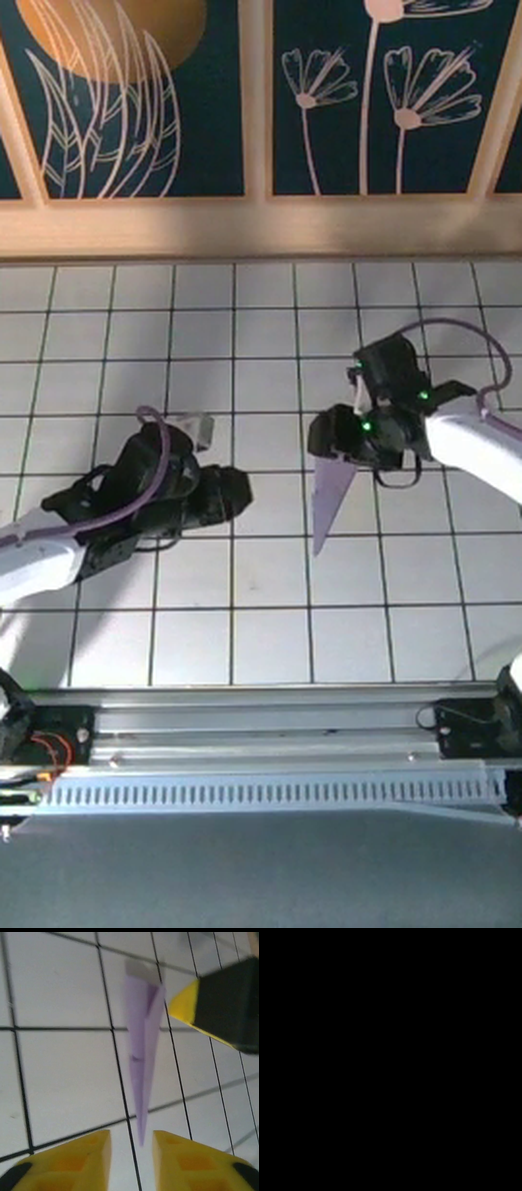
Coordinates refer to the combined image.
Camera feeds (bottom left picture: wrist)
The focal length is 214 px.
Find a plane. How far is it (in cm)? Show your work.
Pixel: (142, 1056)
Opposite edges: (144, 979), (144, 1131)
Span in pixels = 1131 - 979 = 152 px
Real span ≈ 19.5 cm
Depth = focal length * real span / span in pixels = 214 * 19.5 / 152 = 27.5 cm
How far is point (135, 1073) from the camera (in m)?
0.250
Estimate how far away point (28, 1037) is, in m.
0.183
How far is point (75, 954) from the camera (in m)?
0.226
